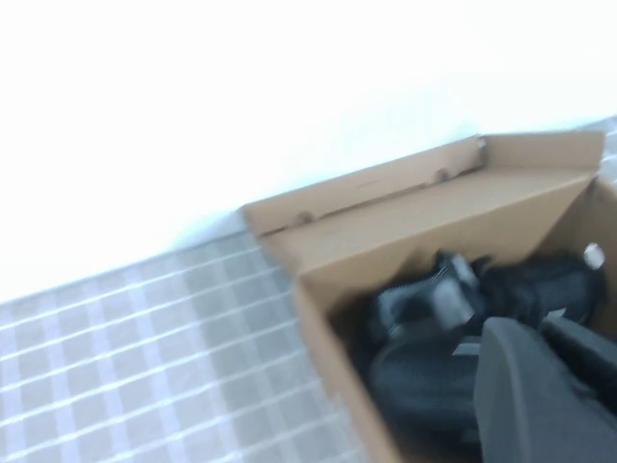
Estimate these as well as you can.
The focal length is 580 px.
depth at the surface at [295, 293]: 21 in
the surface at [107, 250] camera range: 27 in
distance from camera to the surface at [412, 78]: 27 in
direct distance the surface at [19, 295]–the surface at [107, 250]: 5 in
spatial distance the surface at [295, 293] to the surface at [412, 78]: 12 in
